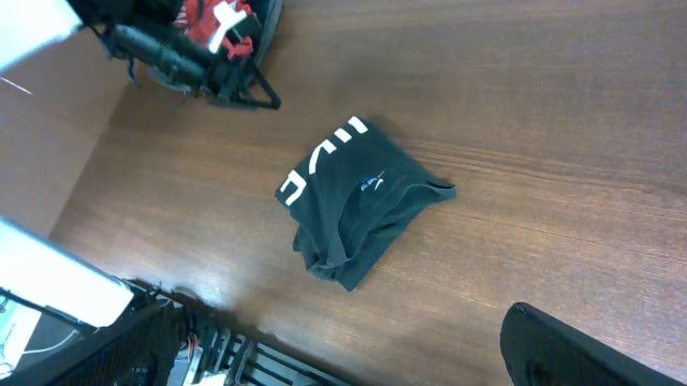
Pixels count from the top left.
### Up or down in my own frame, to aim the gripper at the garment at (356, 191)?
down

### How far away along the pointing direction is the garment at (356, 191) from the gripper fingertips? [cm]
38.6 cm

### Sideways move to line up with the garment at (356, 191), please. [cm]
right: 2.1 cm

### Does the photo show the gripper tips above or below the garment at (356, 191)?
below

